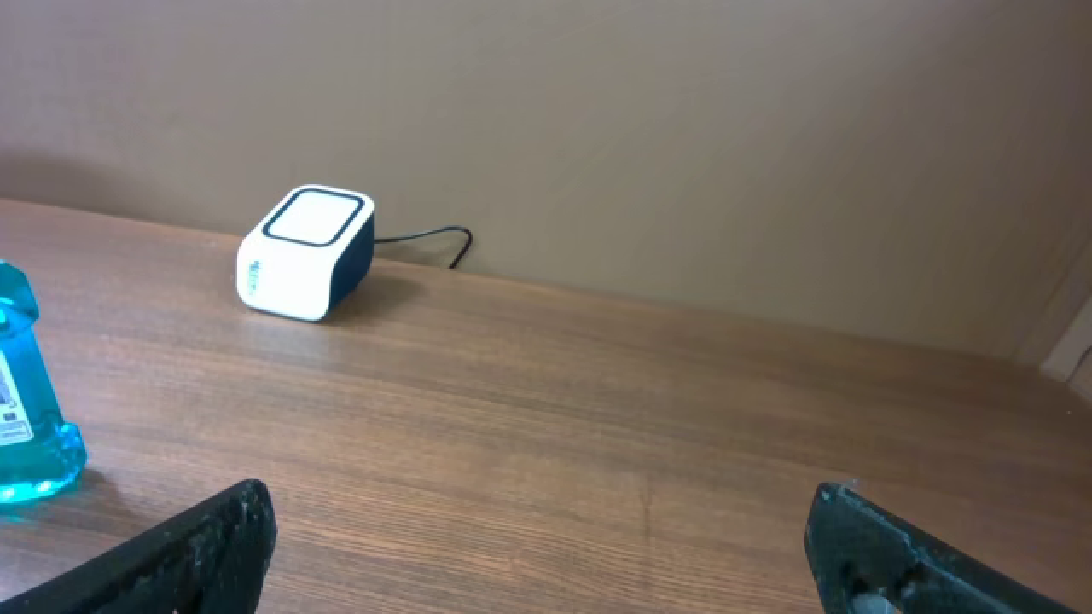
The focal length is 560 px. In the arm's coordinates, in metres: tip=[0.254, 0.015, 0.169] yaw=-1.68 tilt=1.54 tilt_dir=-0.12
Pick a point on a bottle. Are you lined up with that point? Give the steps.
Bottle: at (43, 452)
Going straight down, the gripper lands: below the image
Offset right in the image ≈ -0.238 m
Offset up in the image ≈ 0.151 m
Image right, in the arm's axes = (cos(yaw), sin(yaw)) = (cos(-1.68), sin(-1.68)) = (-0.109, -0.994)
Image up, in the arm's axes = (-sin(yaw), cos(yaw)) = (0.994, -0.109)
Move = offset right * image right + offset up * image up = -0.238 * (-0.109, -0.994) + 0.151 * (0.994, -0.109) = (0.176, 0.220) m
Goal = tip + move = (0.254, 0.015) + (0.176, 0.220) = (0.430, 0.235) m
Length of the move = sqrt(0.176^2 + 0.220^2) = 0.282 m
Lined up (within 0.02 m)? 0.282 >= 0.02, so no
